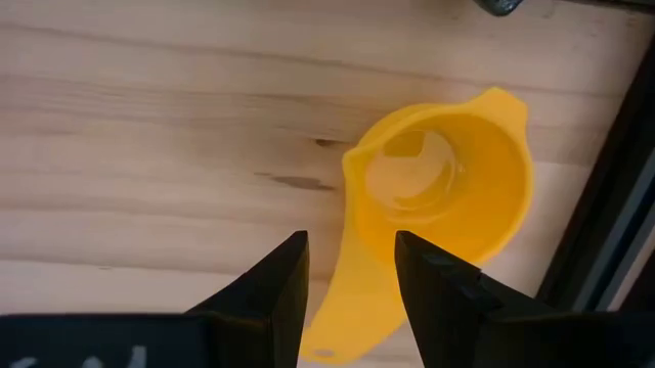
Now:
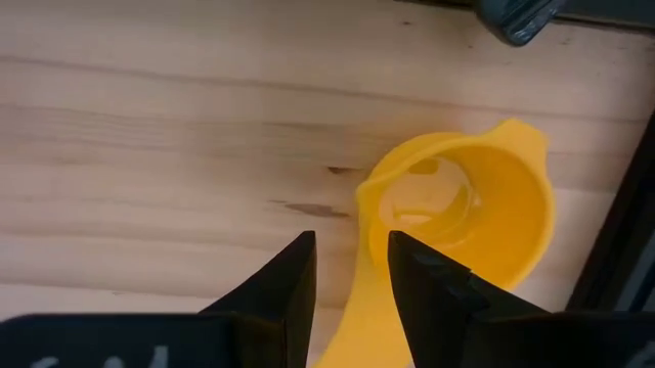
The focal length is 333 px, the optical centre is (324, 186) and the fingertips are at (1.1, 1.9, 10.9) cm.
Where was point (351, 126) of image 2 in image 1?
[338, 97]
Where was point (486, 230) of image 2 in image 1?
[469, 200]
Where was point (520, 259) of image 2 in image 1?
[499, 231]
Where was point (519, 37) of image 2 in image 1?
[503, 6]
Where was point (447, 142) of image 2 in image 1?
[430, 111]
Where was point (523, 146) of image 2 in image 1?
[504, 115]
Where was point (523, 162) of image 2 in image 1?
[504, 131]
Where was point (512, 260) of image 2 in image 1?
[491, 232]
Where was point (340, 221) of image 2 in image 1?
[326, 194]
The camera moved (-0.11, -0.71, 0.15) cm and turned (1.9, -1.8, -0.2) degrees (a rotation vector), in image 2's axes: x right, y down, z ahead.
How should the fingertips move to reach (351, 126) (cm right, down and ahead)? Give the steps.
Match in image 1: (338, 97)
Lens distortion: small
Corrected for the turn = (338, 97) rotated by (-1.9, 1.8, 0.2) degrees = (349, 109)
Parallax in y = 109 - 126 = -17 px
Pixels from centre = 109 - 186 = -77 px
Depth = (focal length × move down - pixels from centre × move ahead) / parallax = (333 × (-0.71) - (-77) × 0.15) / (-17) = (-236.43 - (-11.55)) / (-17) = -224.88 / (-17) = 13.2 cm
Right of the camera = (x - centre x) × depth / focal length = (351 - 324) × 13.2 / 333 = 1.1 cm
Down from the camera = (y - centre y) × depth / focal length = (126 - 186) × 13.2 / 333 = -2.4 cm
Offset = (right, down, depth) - fingertips = (1.1, -2.4, 13.2) - (1.1, 1.9, 10.9) = (0.0, -4.3, 2.3) cm
Between the fingers? no
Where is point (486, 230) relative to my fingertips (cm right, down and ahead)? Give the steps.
Match in image 1: (469, 200)
Lens distortion: small
Corrected for the turn = (469, 200) rotated by (-1.9, 1.8, 0.2) degrees = (482, 212)
Parallax in y = 212 - 230 = -18 px
Pixels from centre = 212 - 186 = 26 px
Depth = (focal length × move down - pixels from centre × move ahead) / parallax = (333 × (-0.71) - 26 × 0.15) / (-18) = (-236.43 - 3.9) / (-18) = -240.33 / (-18) = 13.4 cm
Right of the camera = (x - centre x) × depth / focal length = (486 - 324) × 13.4 / 333 = 6.5 cm
Down from the camera = (y - centre y) × depth / focal length = (230 - 186) × 13.4 / 333 = 1.8 cm
Offset = (right, down, depth) - fingertips = (6.5, 1.8, 13.4) - (1.1, 1.9, 10.9) = (5.4, -0.1, 2.5) cm
Between the fingers? no
